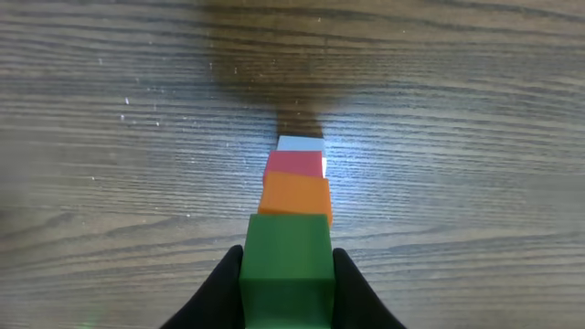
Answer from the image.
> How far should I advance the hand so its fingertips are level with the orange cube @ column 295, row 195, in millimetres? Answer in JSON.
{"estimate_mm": 23}
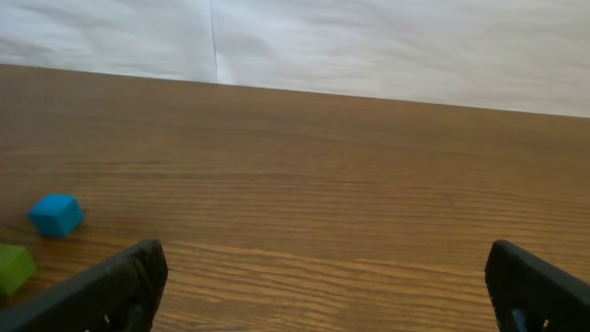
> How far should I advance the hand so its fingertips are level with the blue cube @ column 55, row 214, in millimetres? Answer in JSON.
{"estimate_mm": 156}
